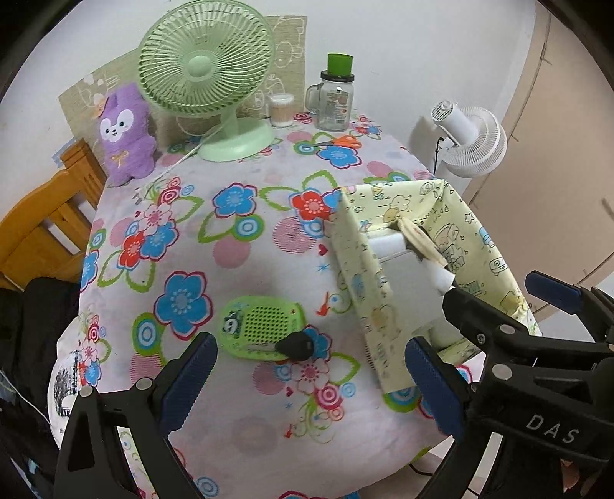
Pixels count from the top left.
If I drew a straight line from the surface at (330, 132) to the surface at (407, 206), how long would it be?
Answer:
32.3 cm
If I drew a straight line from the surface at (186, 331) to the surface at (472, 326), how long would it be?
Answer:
28.3 cm
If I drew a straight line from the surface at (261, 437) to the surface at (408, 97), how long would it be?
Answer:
93.5 cm
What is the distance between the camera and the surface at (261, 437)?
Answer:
19.8 cm
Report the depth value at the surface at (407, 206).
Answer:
27.5 cm
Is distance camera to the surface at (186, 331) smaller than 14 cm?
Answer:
no
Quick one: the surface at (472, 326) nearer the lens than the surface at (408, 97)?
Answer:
yes
